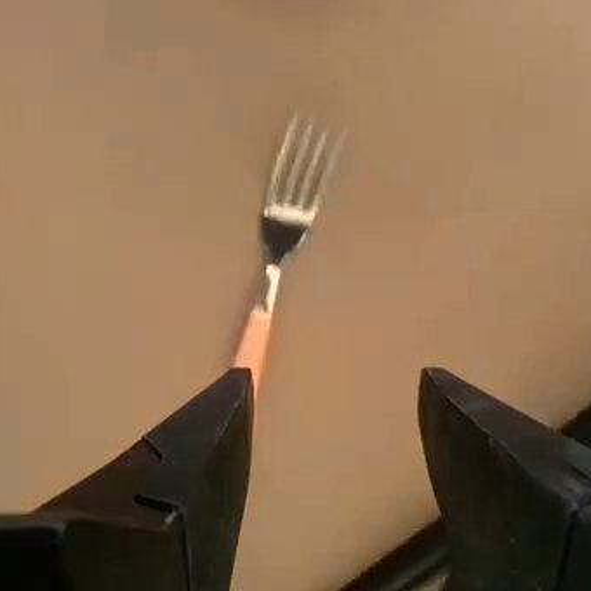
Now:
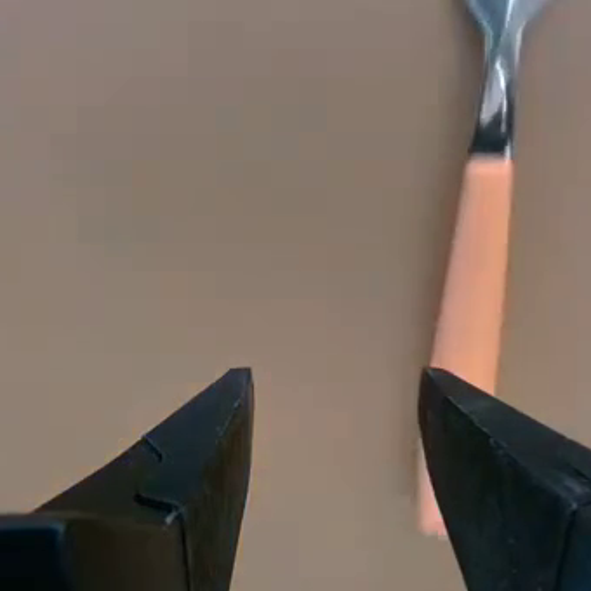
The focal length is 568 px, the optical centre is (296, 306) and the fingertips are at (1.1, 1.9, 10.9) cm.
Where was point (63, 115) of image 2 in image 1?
[54, 233]
